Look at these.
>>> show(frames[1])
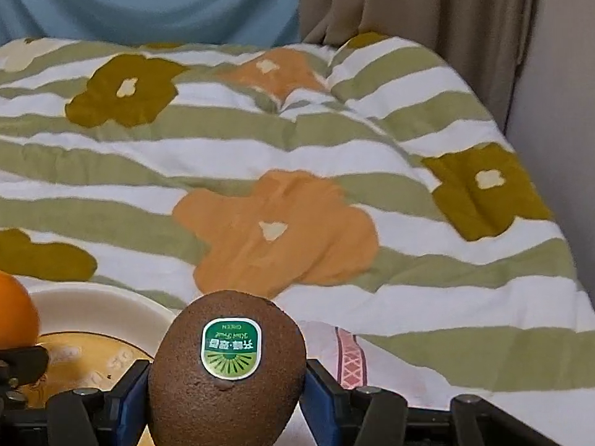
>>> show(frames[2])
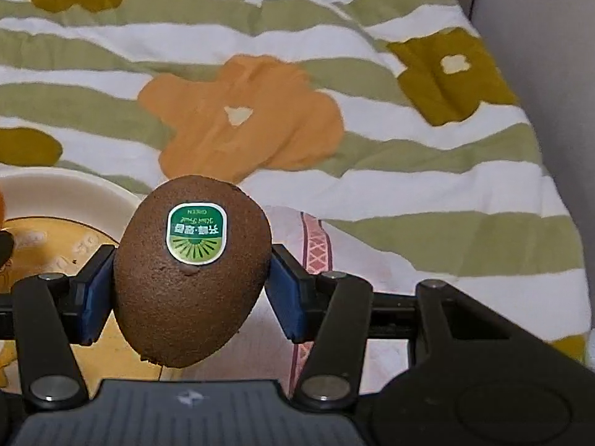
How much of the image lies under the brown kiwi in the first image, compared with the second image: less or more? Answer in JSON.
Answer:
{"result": "less"}
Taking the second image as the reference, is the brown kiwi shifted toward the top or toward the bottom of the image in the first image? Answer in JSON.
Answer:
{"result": "toward the bottom"}
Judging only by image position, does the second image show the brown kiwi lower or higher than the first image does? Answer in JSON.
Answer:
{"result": "higher"}
